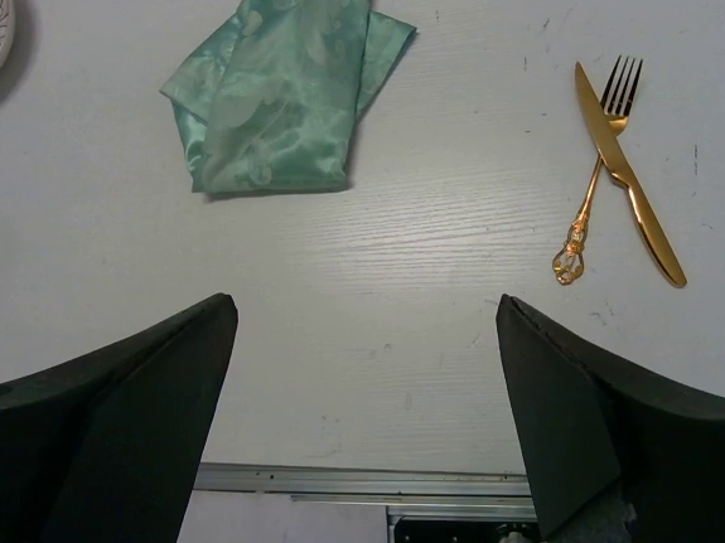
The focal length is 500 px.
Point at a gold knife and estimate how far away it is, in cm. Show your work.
Location: (603, 136)
Edges: (575, 77), (678, 286)
Size in the image = sqrt((678 - 575)^2 + (286 - 77)^2) = 233 px
Actual size: about 20.5 cm
Depth = focal length * actual size / size in the image = 500 * 20.5 / 233 = 44.0 cm
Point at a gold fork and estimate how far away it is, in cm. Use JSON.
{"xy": [569, 263], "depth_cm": 42.4}
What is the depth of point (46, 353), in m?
0.53
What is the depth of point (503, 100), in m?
0.46
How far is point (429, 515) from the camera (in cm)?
41.4
